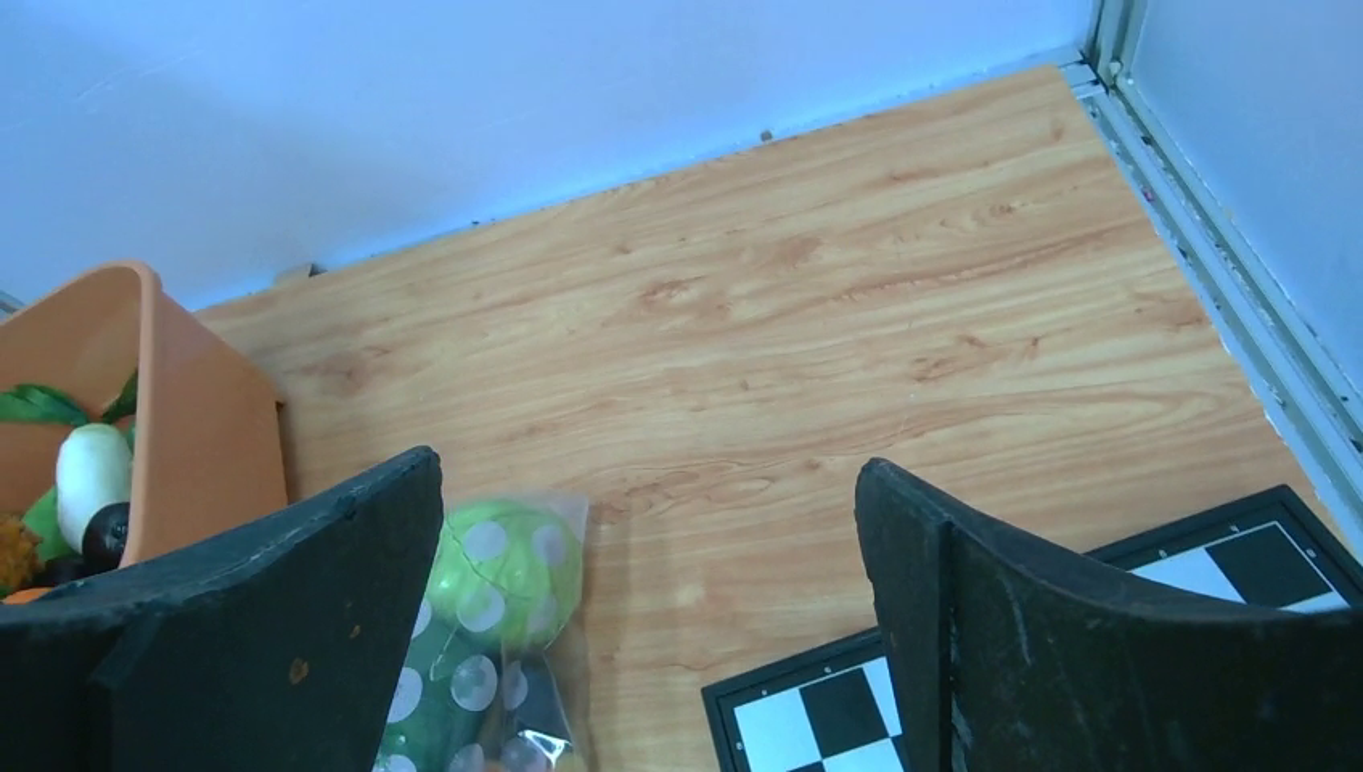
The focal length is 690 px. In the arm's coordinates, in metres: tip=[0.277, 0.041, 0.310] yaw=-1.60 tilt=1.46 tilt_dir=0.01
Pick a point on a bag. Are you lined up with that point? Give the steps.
Bag: pixel (489, 698)
Where the gripper would land if lowered straight down: (817, 680)
Error right in the picture ≈ -0.164 m
Error up in the picture ≈ -0.009 m
Picture right, in the arm's axes = (cos(yaw), sin(yaw)) = (cos(-1.60), sin(-1.60)) = (-0.029, -1.000)
Picture up, in the arm's axes = (-sin(yaw), cos(yaw)) = (1.000, -0.029)
Move = error right · picture right + error up · picture up = -0.164 · (-0.029, -1.000) + (-0.009) · (1.000, -0.029) = (-0.004, 0.164) m
Target = tip + move = (0.277, 0.041) + (-0.004, 0.164) = (0.273, 0.205) m
Length of the move = √((-0.004)² + 0.164²) = 0.164 m
Lined up (within 0.02 m)? 0.164 ≥ 0.02, so no
